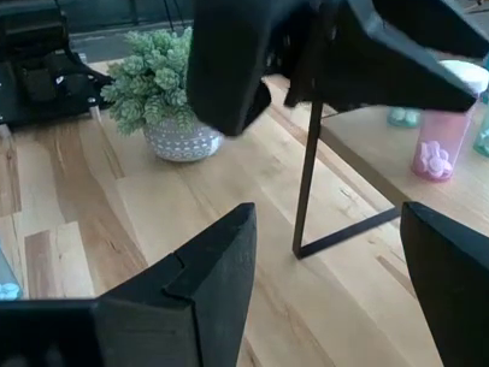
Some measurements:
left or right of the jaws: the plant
left
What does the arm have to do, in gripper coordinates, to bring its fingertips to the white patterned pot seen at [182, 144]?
left: 5.5 in, down: 3.5 in, forward: 12.2 in
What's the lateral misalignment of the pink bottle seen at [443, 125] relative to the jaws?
right: 2.4 in
